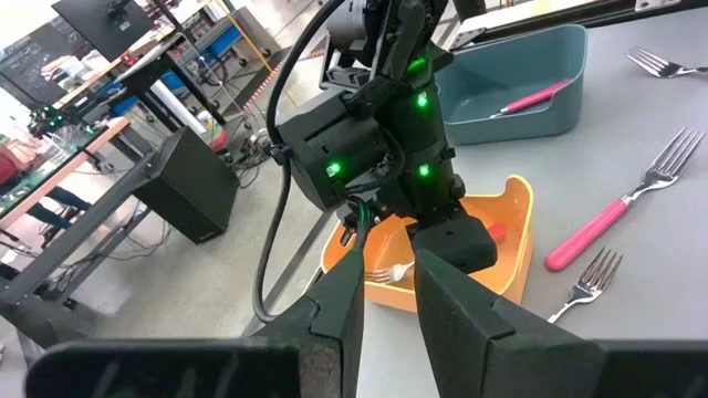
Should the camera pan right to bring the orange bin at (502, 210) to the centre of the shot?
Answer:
yes
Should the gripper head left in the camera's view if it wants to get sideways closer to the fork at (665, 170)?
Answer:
no
